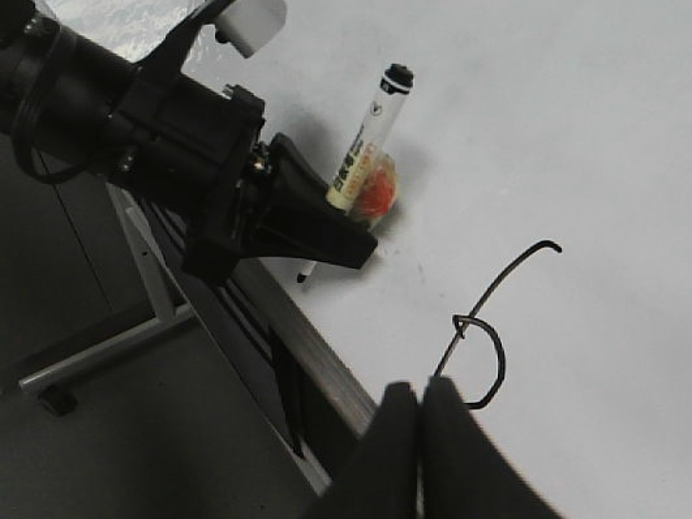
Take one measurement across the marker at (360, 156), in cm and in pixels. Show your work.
Physical size ~ 8.2 cm
Edge pixels: (337, 207), (404, 67)
Size in pixels = sqrt((404 - 337)**2 + (207 - 67)**2) = 155 px
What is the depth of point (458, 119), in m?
0.37
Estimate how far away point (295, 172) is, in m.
0.34
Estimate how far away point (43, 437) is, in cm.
128.5
